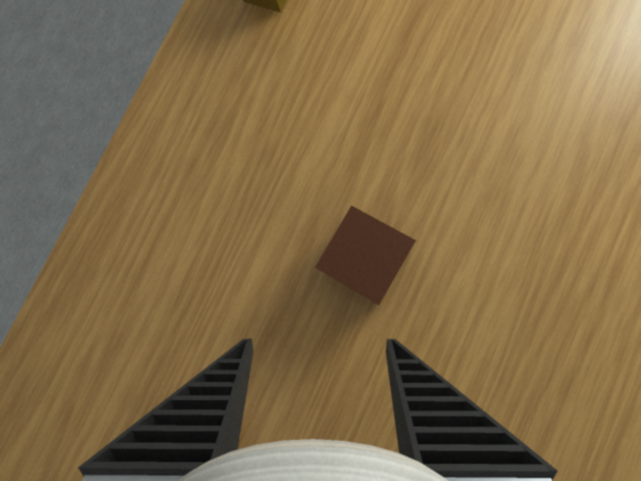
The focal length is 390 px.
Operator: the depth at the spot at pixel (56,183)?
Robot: about 1171 mm
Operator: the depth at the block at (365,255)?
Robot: about 194 mm
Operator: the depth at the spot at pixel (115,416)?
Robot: about 239 mm
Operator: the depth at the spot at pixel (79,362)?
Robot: about 248 mm
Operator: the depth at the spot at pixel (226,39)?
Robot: about 269 mm
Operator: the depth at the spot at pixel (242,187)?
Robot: about 250 mm
